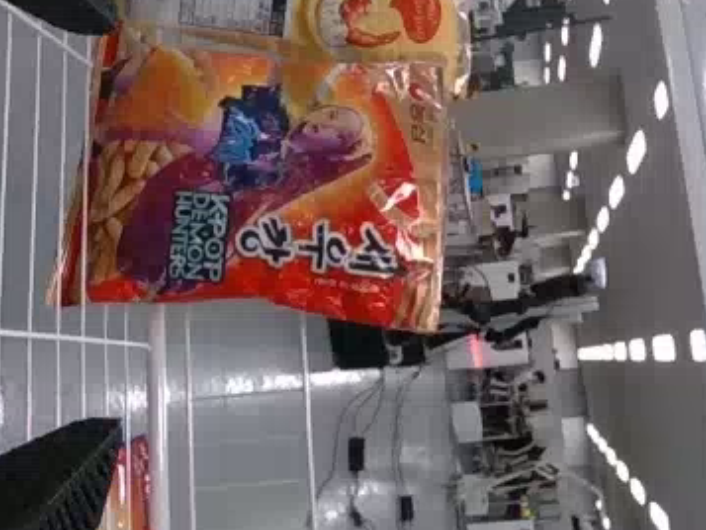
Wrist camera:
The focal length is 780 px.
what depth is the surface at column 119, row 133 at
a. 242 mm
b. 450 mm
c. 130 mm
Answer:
b
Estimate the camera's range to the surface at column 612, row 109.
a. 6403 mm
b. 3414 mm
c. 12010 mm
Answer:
a
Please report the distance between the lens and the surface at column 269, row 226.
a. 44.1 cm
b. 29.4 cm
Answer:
a
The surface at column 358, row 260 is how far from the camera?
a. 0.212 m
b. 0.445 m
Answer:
b
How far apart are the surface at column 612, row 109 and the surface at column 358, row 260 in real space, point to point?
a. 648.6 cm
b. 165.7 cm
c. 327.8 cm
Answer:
a
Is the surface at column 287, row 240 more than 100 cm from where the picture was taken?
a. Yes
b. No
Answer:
b
